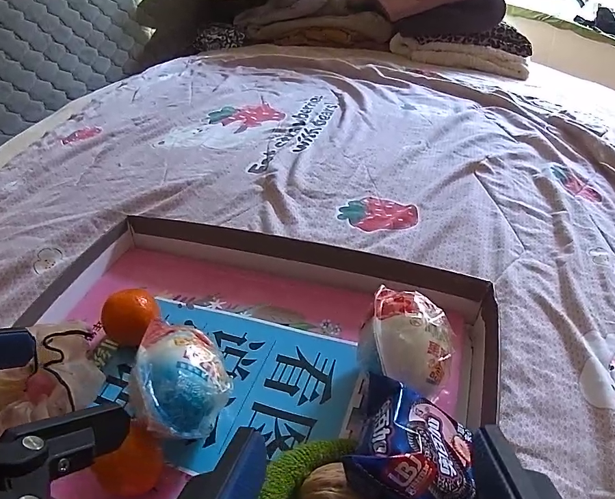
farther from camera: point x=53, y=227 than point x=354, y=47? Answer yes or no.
no
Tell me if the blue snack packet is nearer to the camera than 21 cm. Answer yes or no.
yes
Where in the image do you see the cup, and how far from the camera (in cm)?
no cup in view
